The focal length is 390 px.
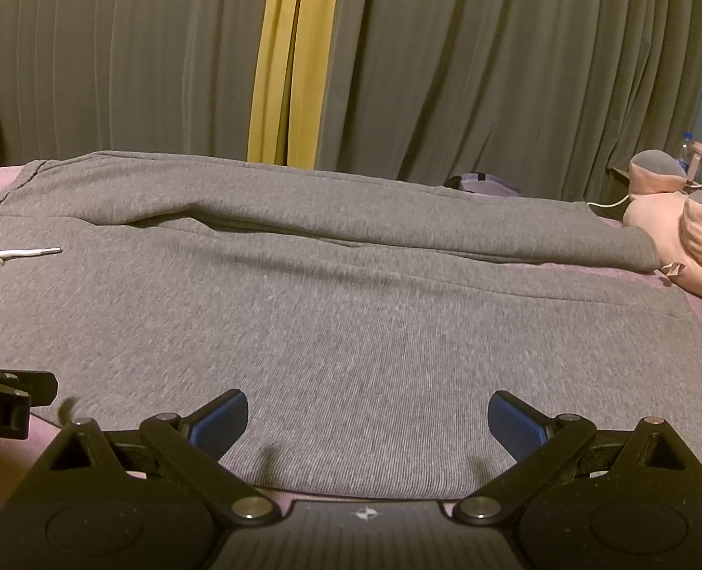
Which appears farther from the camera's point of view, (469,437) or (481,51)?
(481,51)

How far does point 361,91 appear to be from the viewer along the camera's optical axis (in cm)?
112.8

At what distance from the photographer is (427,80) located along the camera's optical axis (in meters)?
1.105

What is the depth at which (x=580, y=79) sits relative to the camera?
3.523 feet

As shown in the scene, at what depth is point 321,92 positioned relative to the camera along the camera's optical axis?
1.122 metres

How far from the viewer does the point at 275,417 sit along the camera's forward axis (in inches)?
8.08

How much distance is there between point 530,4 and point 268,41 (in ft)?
2.913

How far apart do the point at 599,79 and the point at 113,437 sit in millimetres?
1630

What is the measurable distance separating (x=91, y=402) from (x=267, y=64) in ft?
3.826

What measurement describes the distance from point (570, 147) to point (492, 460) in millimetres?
1424

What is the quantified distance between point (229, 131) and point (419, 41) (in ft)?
2.234

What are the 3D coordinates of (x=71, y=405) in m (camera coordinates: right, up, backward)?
(-0.172, -0.071, -0.180)

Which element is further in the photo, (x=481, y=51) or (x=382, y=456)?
(x=481, y=51)

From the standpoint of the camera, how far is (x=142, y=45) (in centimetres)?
95.6

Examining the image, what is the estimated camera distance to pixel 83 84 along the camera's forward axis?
3.238 feet

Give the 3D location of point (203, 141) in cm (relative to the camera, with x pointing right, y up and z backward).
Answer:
(-50.1, 48.7, -117.0)

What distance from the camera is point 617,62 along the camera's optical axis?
1009mm

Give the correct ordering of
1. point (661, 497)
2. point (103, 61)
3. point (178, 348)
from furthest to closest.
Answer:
point (103, 61)
point (178, 348)
point (661, 497)

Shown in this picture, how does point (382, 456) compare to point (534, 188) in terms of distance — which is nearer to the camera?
point (382, 456)

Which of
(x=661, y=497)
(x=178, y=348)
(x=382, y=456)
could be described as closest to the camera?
(x=661, y=497)

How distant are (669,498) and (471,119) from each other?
1338mm

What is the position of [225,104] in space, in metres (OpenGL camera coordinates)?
(-0.414, 0.590, -1.112)

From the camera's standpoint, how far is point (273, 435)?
19.6 cm
